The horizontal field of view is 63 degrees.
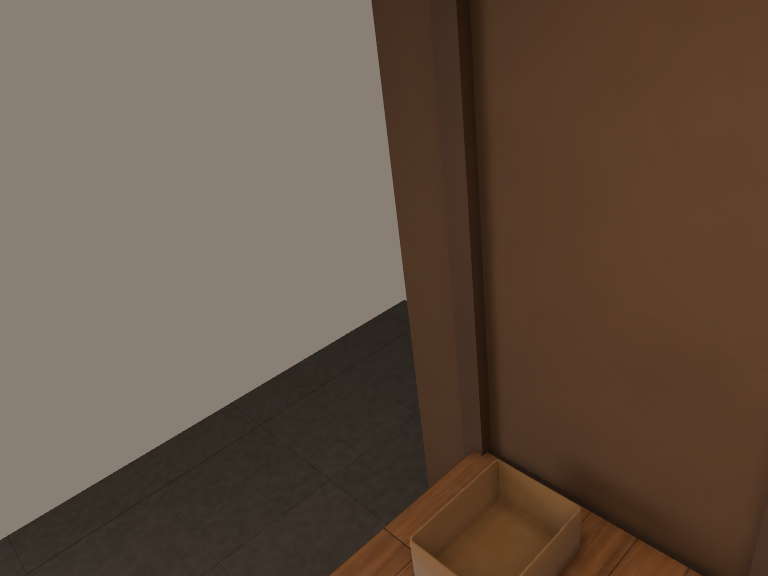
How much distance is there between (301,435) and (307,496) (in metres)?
0.423

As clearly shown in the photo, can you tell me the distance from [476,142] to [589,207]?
0.290 meters

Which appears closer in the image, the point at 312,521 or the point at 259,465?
the point at 312,521

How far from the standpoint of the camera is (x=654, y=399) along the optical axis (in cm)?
128.5

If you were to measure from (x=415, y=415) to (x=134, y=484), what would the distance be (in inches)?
56.45

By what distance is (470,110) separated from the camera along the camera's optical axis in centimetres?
130.6

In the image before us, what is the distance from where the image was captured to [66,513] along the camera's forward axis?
293.4cm

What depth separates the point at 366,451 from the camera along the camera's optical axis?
10.027 ft

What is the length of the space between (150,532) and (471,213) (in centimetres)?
223.4

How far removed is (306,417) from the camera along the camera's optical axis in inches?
131.36

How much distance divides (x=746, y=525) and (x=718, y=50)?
36.17 inches

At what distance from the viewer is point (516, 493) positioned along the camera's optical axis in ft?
5.055

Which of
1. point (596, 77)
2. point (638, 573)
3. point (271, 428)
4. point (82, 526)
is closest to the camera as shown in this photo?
point (596, 77)

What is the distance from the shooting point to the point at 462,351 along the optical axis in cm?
162.1

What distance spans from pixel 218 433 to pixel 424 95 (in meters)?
2.457

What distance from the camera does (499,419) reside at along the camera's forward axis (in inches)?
66.59

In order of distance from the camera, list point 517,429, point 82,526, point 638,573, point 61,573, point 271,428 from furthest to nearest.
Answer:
point 271,428 → point 82,526 → point 61,573 → point 517,429 → point 638,573

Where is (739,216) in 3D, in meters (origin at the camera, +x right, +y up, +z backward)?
(0.578, 0.116, -1.010)

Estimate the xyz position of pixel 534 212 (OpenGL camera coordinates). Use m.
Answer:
(0.318, 0.159, -1.312)

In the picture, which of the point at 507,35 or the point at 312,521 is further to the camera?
the point at 312,521

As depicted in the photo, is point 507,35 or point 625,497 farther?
point 625,497

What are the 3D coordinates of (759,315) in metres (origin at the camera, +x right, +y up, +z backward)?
(0.636, -0.047, -1.053)

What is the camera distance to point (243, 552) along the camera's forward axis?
8.589ft
